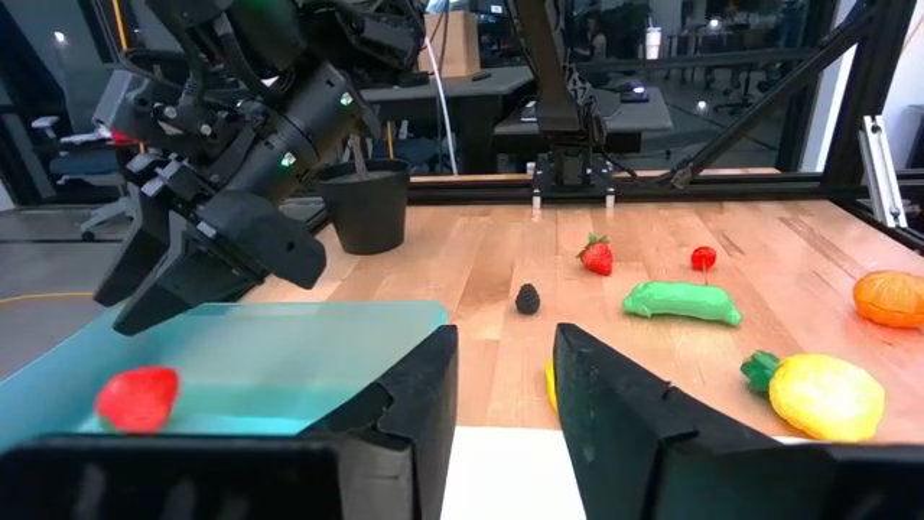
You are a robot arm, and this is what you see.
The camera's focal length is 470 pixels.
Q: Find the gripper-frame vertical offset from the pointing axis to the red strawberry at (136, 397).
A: down 12.6 cm
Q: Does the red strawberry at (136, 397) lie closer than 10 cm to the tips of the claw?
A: no
